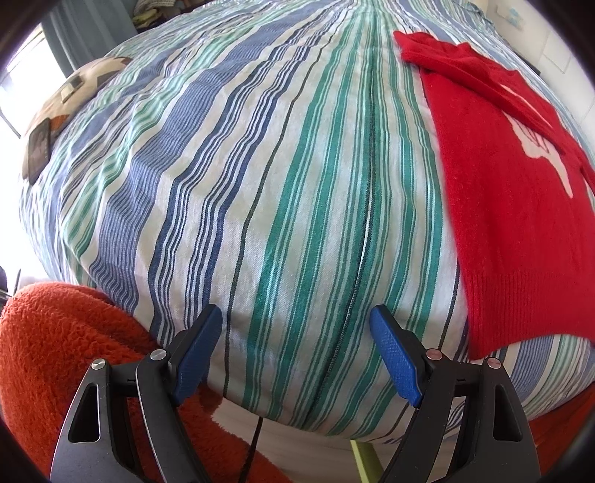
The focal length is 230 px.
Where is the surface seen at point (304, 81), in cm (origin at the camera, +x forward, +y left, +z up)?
(17.1, -0.9, 15.1)

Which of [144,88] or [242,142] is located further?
[144,88]

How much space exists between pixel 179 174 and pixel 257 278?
0.093 meters

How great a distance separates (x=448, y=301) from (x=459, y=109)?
0.593 ft

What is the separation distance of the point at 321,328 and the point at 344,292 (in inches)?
0.83

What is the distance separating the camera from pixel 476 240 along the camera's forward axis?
10.5cm

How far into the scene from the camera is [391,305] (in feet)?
0.351

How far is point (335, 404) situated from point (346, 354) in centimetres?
3.7

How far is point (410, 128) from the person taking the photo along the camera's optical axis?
5.66 inches

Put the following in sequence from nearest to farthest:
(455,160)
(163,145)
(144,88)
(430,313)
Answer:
(430,313)
(455,160)
(163,145)
(144,88)

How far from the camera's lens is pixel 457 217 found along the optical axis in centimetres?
11.2

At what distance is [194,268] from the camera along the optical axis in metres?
0.119

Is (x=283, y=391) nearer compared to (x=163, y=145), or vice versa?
(x=283, y=391)

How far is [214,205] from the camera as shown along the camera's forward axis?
0.126 metres

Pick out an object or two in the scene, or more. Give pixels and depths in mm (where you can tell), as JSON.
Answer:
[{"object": "striped bedspread", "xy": [260, 186], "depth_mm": 131}, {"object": "fluffy orange blanket", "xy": [56, 372]}, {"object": "patterned cushion", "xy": [86, 82]}, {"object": "dark phone", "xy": [37, 152]}, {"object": "red knit sweater", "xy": [510, 208]}]

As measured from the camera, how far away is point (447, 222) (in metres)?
0.115

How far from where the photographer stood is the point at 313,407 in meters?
0.111

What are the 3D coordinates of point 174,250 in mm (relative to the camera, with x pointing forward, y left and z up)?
(123, 70, -2)
